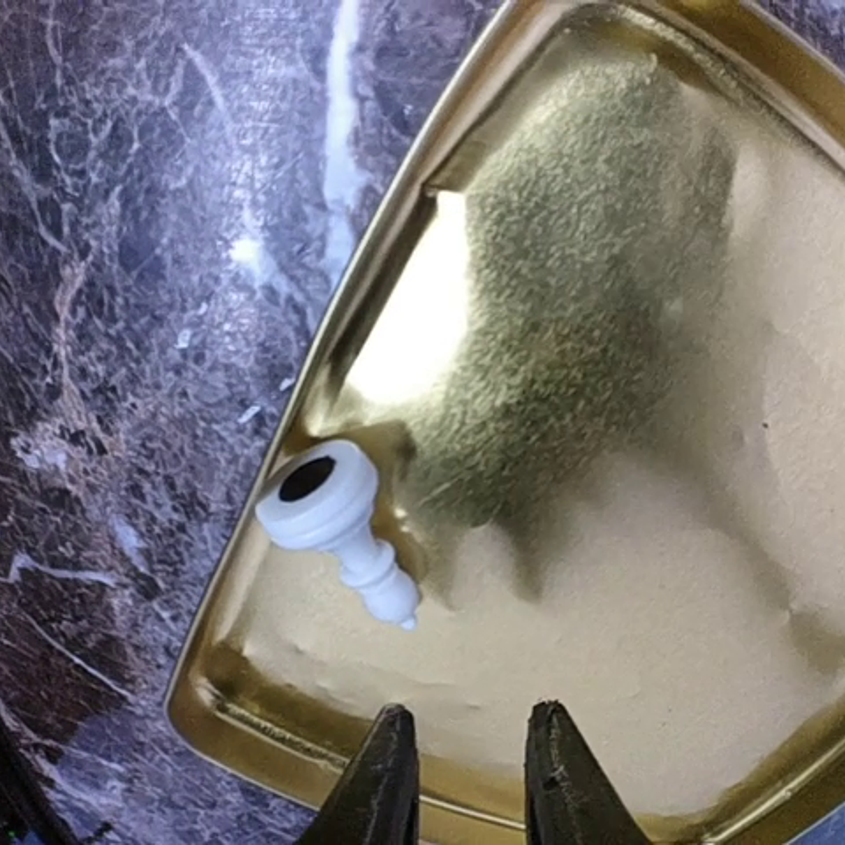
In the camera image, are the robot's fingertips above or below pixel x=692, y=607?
below
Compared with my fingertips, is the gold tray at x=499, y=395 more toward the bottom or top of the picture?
top
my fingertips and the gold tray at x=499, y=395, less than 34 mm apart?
nope
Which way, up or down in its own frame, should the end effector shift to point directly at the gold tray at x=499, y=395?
up
